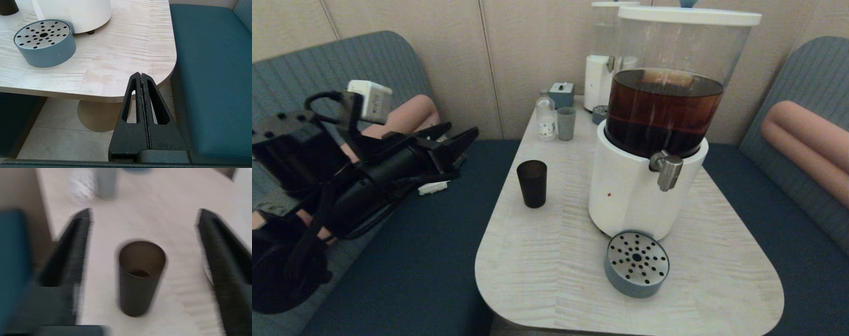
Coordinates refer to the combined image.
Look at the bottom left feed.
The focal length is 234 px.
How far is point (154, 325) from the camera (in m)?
0.380
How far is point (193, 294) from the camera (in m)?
0.435
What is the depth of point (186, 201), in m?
0.709
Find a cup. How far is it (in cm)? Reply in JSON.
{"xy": [139, 278], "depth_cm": 32.0}
